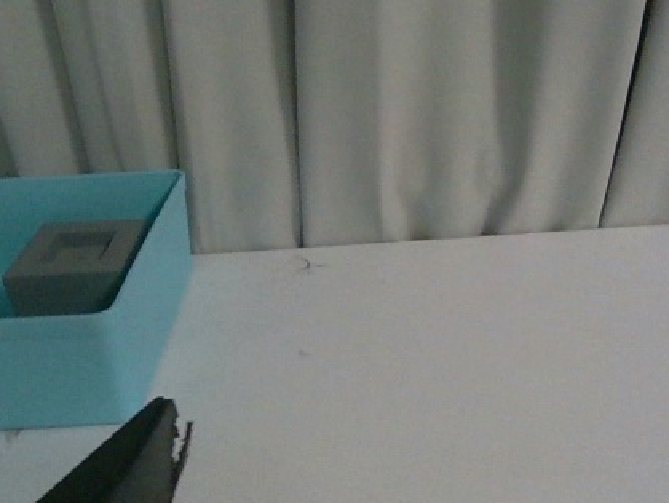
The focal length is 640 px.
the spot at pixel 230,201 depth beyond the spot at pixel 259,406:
167 mm
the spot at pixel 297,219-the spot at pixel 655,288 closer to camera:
the spot at pixel 655,288
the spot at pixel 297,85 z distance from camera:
575 mm
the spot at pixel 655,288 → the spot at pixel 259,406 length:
383 mm
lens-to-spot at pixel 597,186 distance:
653 mm
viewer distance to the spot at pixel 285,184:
641 mm
